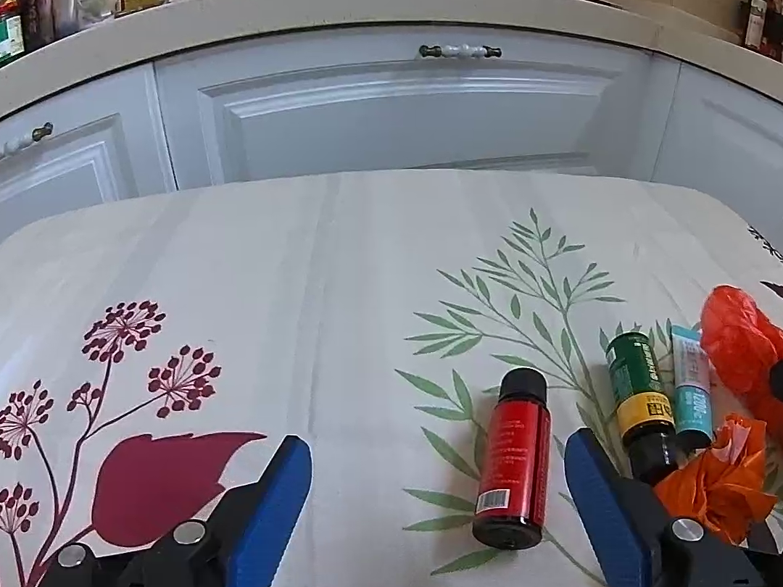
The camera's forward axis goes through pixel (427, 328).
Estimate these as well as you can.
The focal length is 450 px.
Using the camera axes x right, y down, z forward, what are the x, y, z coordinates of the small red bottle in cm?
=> [2.4, 5.1, 13.4]
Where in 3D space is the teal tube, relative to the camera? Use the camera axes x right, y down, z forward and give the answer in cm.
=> [12.9, 1.6, 20.1]
